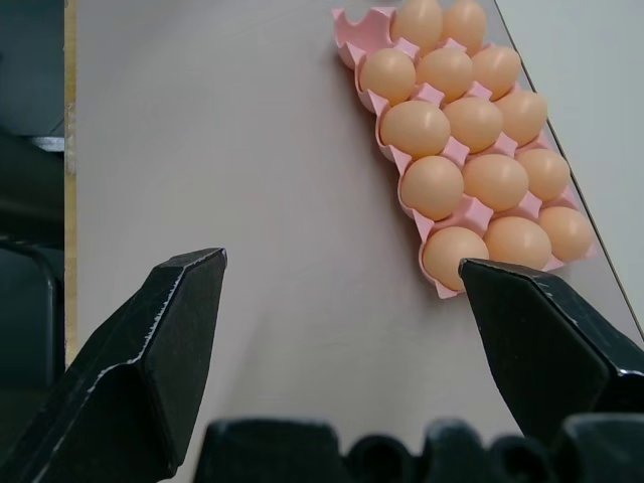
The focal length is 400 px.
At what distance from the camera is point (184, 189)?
0.24 meters

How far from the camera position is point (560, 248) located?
260 millimetres

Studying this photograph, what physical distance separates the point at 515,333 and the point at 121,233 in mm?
210

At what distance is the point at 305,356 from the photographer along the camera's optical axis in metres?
0.22

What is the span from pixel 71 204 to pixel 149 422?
0.660 feet

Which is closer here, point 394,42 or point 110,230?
point 110,230

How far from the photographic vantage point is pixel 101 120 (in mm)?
246

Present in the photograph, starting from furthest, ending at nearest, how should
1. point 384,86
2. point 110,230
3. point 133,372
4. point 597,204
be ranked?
1. point 597,204
2. point 384,86
3. point 110,230
4. point 133,372

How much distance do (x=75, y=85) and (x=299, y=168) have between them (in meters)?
0.15

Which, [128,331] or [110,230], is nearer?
[128,331]

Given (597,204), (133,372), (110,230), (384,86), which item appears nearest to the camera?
(133,372)

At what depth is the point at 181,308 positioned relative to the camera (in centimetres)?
7.0

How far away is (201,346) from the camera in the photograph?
0.08m

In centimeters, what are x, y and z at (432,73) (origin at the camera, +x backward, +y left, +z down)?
(-28.1, -8.2, -11.9)

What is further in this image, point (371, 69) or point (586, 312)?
point (371, 69)

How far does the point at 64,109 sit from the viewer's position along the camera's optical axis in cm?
24.4

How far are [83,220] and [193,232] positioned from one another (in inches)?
2.37

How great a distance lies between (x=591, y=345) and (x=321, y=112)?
25.8 cm

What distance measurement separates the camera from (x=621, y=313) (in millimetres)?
290

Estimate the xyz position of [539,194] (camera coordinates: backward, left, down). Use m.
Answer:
(-0.273, -0.154, -0.032)

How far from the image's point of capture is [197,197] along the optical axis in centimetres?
24.1

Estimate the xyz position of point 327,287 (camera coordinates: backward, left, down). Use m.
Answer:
(-0.238, -0.006, 0.027)
